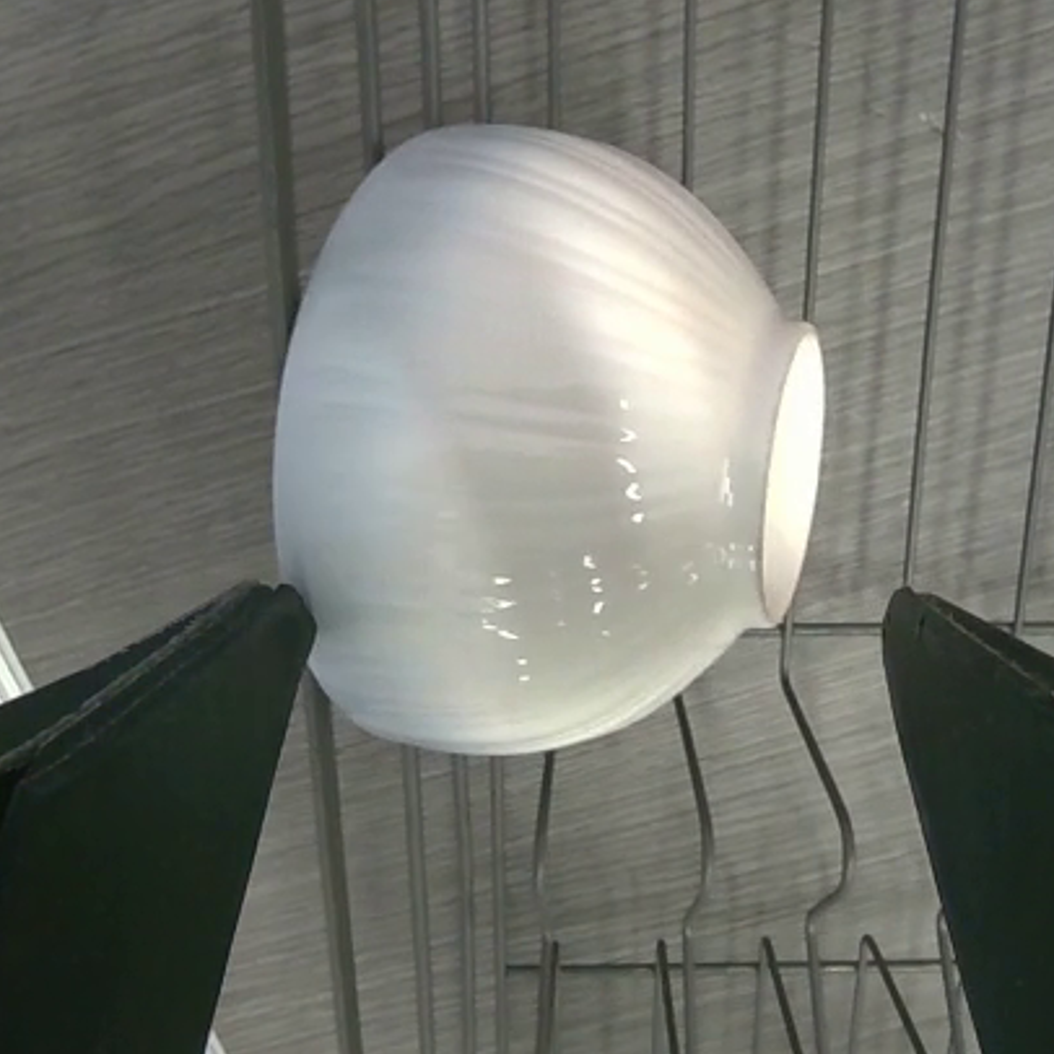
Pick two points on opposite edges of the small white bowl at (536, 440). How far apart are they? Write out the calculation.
Actual size ≈ 9.2 cm
Edge pixels: (508, 752), (585, 142)
Size in pixels = √((585 - 508)² + (752 - 142)²) = 615 px
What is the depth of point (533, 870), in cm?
30.9
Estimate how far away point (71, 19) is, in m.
0.237
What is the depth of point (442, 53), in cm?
24.2
